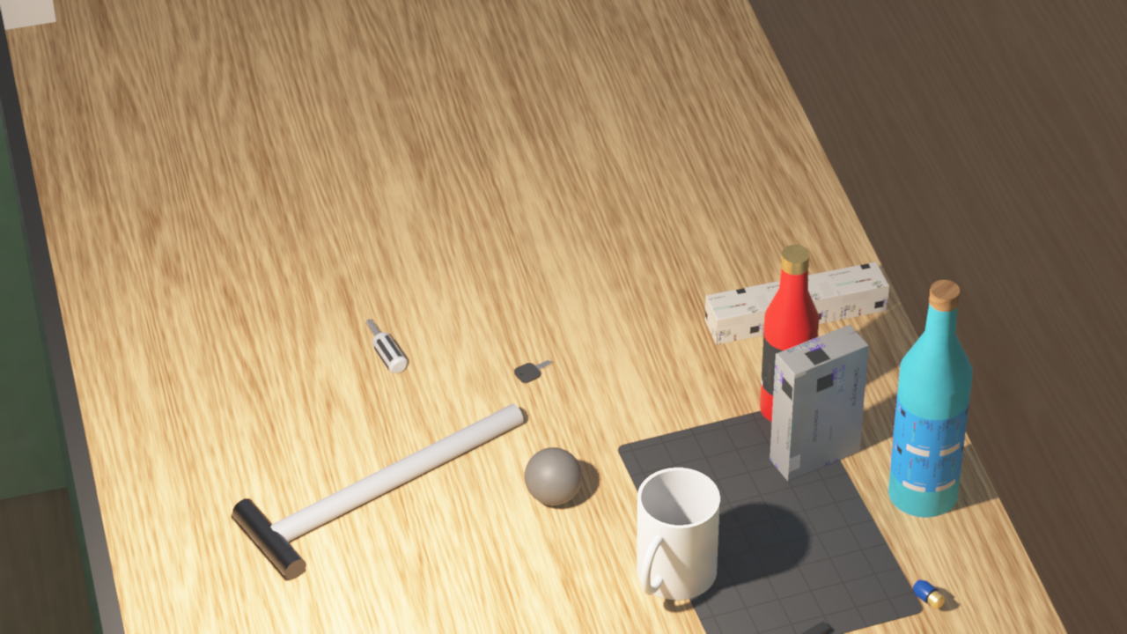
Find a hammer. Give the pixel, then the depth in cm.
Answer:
[362, 491], 320.7 cm

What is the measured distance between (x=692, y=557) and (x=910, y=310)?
5.562 feet

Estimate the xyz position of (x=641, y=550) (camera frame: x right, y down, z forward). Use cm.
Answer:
(8.2, 24.5, 310.2)

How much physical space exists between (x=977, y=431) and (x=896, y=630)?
1.451 m

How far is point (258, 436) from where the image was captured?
3302mm

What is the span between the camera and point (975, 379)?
4.583 meters

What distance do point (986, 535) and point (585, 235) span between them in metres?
0.652

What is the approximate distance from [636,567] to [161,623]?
0.505 m

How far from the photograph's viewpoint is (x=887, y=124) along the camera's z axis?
5.037 m

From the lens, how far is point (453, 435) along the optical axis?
10.712 feet

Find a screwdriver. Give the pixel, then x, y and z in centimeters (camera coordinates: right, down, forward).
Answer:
(387, 349), at (-20.0, 3.7, 336.9)

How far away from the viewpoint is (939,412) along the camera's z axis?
10.148 feet

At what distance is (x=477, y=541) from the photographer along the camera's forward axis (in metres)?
3.183

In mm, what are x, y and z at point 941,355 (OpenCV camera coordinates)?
(392, 40, 3061)

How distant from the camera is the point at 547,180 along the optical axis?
3616mm

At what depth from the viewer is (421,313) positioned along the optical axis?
344.6 cm

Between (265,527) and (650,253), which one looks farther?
(650,253)

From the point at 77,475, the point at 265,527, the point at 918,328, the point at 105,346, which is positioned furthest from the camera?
the point at 918,328

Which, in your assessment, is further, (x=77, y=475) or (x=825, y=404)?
(x=825, y=404)
